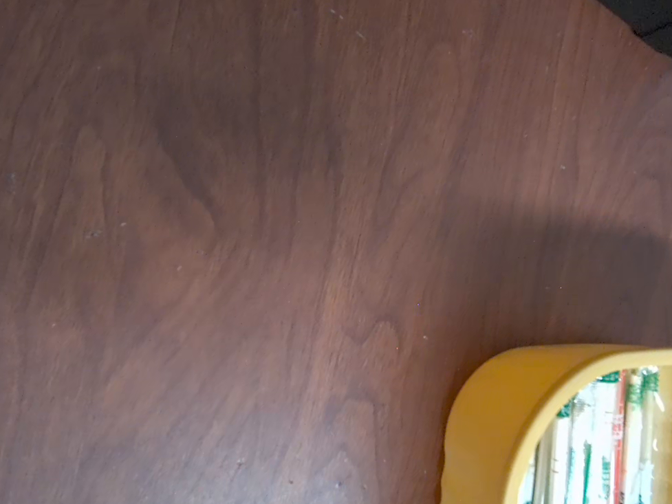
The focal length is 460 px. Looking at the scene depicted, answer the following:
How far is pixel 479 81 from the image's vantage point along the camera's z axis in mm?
203

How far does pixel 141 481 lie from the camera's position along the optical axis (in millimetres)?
175

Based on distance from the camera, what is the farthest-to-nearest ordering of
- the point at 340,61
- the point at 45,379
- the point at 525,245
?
the point at 525,245
the point at 340,61
the point at 45,379

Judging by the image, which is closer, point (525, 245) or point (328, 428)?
point (328, 428)

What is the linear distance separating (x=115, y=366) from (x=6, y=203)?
0.060 m

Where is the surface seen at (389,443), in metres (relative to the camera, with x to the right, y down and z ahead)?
(0.024, 0.081, 0.200)

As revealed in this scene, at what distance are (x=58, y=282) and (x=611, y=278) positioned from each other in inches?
9.64

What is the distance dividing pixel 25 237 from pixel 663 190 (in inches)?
11.28

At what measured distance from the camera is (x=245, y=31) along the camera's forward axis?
0.178 m

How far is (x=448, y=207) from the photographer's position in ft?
0.663

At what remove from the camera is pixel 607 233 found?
0.741 feet

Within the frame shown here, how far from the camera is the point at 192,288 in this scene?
17.7 cm

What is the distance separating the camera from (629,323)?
233 mm

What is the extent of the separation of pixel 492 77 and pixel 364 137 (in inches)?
2.58

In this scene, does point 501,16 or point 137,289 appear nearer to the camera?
point 137,289

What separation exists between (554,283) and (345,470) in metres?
0.130

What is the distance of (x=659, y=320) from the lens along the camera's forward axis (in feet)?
0.783

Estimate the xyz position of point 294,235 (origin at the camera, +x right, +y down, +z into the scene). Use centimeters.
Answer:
(-1.5, -0.5, 18.6)

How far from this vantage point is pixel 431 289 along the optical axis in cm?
20.2

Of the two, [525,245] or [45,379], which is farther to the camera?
[525,245]

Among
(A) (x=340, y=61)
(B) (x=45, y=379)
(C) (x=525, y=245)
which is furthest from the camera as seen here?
(C) (x=525, y=245)

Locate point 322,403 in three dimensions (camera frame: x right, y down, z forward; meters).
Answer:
(-0.005, 0.060, 0.192)
